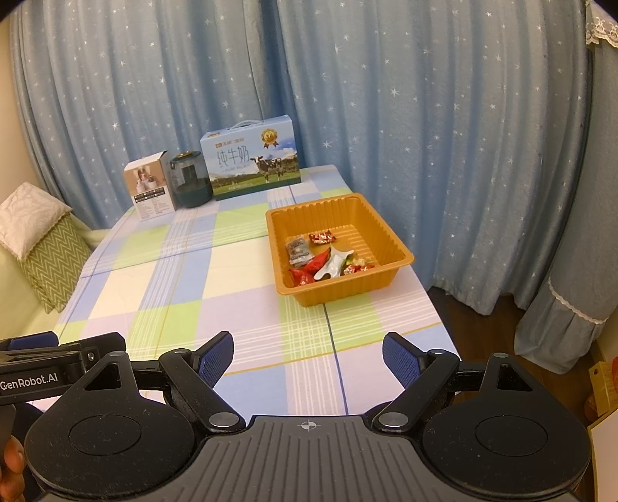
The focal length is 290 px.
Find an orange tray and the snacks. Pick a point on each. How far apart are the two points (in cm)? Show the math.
Orange tray: pixel (394, 237), depth ≈ 48.9 cm
Snacks: pixel (322, 258), depth ≈ 52.7 cm
Gap in the image plane ≈ 12.8 cm
Depth gap = 52.7 − 48.9 = 3.8 cm
Distance = √(gap in the image plane² + depth gap²) = √(12.8² + 3.8²) = 13.4 cm
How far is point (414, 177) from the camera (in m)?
1.003
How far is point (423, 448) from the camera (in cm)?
4.7
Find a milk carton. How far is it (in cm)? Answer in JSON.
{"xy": [251, 158], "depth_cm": 81.6}
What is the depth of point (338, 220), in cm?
65.0
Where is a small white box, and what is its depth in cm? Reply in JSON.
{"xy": [150, 190], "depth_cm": 80.5}
